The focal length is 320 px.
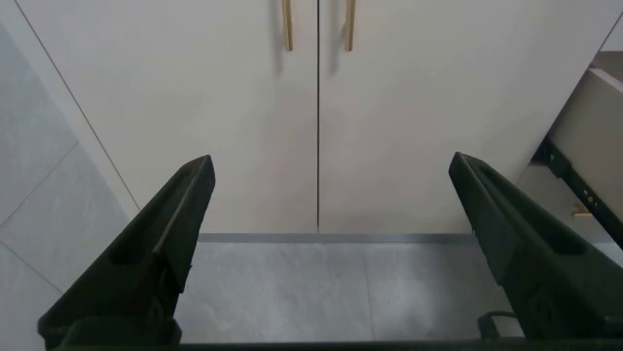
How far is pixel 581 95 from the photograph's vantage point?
0.48 meters

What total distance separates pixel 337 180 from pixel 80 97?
44.3cm

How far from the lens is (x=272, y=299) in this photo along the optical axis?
73.4 cm

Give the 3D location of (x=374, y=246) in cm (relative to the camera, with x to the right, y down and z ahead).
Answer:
(16.3, 17.5, 82.4)

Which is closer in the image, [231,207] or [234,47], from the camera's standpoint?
[234,47]

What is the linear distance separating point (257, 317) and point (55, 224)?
425 millimetres

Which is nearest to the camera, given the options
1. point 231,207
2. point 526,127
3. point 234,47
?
point 234,47

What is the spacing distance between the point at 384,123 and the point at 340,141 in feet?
0.27

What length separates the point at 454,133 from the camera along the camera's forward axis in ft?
1.77

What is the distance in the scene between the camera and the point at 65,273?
525mm

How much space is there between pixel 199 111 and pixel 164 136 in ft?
0.27

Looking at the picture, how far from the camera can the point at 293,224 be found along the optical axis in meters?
0.71

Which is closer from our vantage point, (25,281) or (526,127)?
(25,281)

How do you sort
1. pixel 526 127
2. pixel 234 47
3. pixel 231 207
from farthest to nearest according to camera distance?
1. pixel 231 207
2. pixel 526 127
3. pixel 234 47

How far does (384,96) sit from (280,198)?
0.945 feet

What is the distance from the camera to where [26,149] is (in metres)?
0.44

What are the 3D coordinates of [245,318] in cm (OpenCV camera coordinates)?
(-14.6, 31.2, 70.8)

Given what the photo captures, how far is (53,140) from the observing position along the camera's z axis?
19.09 inches

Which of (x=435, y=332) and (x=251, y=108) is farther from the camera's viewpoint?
(x=435, y=332)

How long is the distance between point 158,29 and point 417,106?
1.275 ft

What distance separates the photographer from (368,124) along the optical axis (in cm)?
52.7

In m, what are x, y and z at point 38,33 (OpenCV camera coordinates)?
(-0.358, -0.190, 0.415)

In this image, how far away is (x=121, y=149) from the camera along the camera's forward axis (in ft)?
1.80
